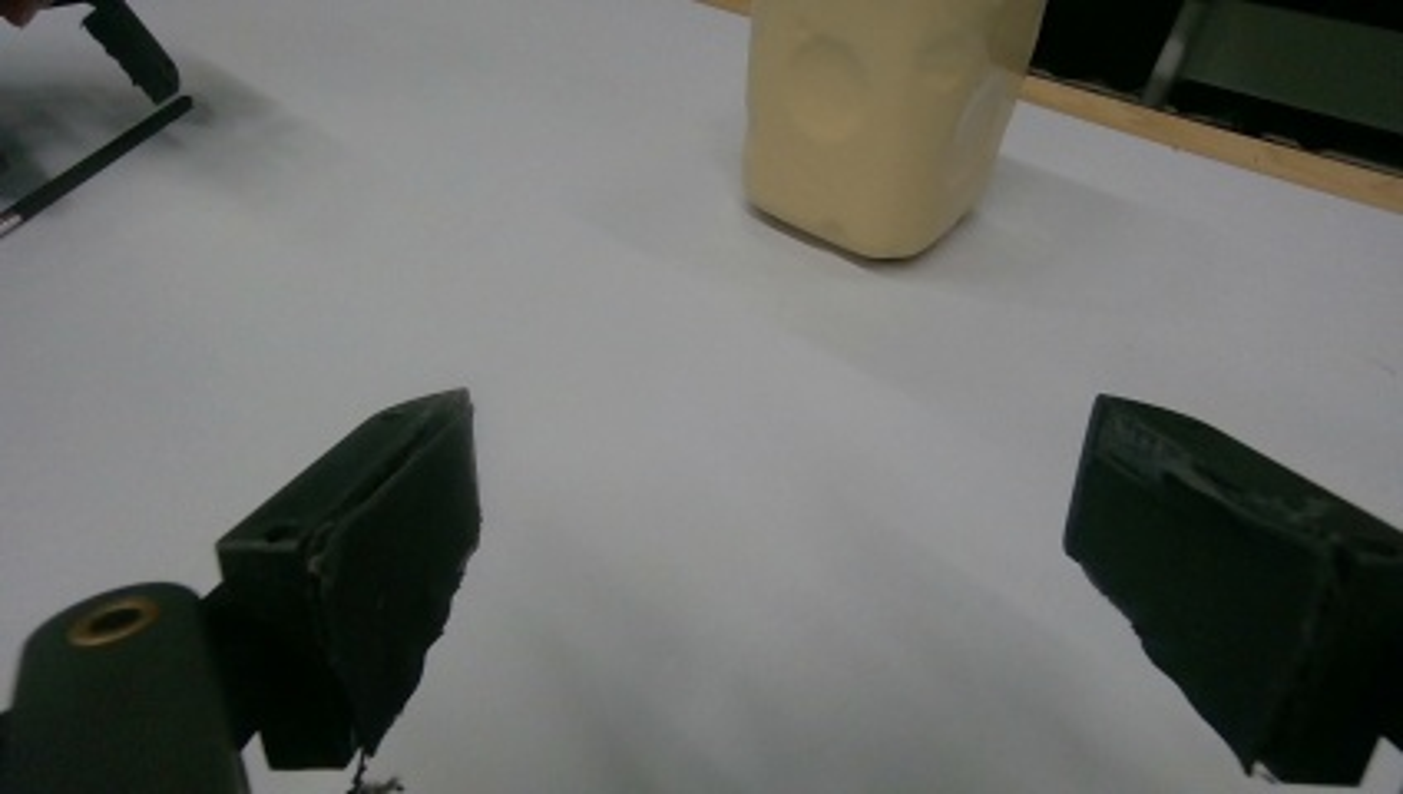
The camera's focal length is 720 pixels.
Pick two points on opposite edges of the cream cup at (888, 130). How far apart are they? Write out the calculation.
Real size ~ 9.5 cm
Edges: (746, 130), (1004, 130)
Size in pixels = 1004 - 746 = 258 px
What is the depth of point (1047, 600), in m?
0.175
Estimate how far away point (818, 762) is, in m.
0.148
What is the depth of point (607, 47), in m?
0.434
